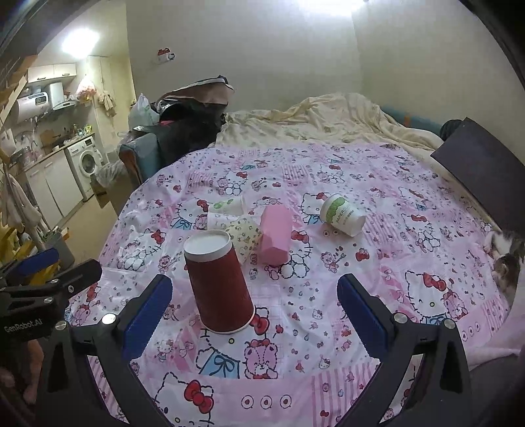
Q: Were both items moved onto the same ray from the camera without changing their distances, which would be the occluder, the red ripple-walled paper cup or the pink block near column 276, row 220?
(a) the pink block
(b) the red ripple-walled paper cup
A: (b) the red ripple-walled paper cup
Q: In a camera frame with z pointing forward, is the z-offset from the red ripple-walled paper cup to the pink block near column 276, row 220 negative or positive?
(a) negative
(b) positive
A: (b) positive
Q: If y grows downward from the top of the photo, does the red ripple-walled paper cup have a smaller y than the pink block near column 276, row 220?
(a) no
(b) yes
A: (a) no
